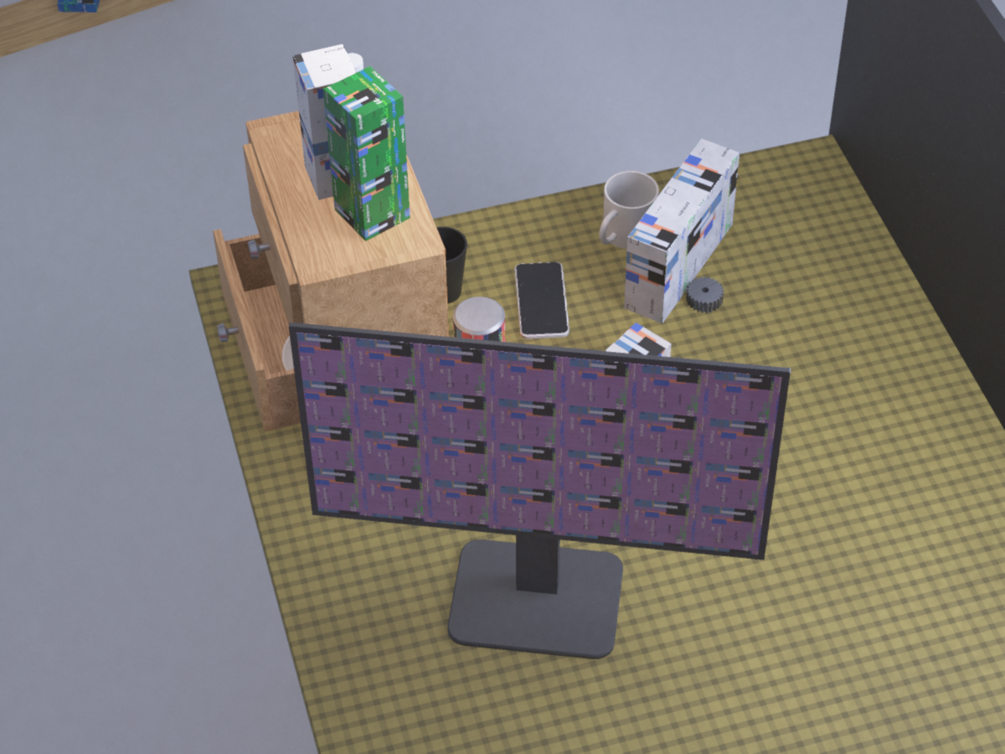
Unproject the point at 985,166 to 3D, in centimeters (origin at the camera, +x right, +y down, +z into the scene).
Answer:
(65.4, -28.5, 287.7)

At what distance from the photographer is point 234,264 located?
306.7 centimetres

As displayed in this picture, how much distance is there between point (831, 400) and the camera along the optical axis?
3.049m

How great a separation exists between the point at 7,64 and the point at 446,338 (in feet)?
8.826

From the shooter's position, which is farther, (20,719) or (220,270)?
(20,719)

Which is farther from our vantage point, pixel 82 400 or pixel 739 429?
pixel 82 400

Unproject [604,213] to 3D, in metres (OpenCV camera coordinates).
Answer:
(0.155, -0.250, 3.243)

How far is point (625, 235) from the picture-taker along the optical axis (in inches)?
127.29

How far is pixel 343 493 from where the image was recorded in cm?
269.7

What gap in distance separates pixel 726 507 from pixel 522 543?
28.6 cm

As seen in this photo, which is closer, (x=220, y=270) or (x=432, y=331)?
(x=432, y=331)

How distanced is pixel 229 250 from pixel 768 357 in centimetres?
80.1

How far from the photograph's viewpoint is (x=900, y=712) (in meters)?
2.704

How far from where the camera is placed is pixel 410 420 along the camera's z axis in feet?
8.431

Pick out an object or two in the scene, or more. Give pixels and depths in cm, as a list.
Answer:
- mug [626,205]: 329.3 cm

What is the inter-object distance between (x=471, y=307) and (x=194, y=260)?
59.94 inches

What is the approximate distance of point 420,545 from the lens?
288.6 cm

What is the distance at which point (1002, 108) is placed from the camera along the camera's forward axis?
2787 mm
